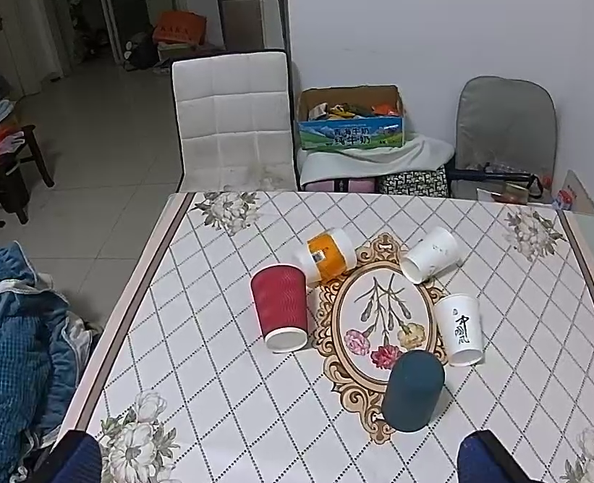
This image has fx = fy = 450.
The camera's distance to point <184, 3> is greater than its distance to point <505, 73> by 7.8 feet.
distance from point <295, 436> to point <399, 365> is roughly 0.6 feet
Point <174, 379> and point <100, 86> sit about 13.5 feet from each other.
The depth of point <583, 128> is 4.1 feet.
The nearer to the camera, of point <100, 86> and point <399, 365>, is point <399, 365>.
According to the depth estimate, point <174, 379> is 2.0 feet from the camera.
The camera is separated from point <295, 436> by 1.8 feet.
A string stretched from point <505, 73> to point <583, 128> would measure 1.1 feet.
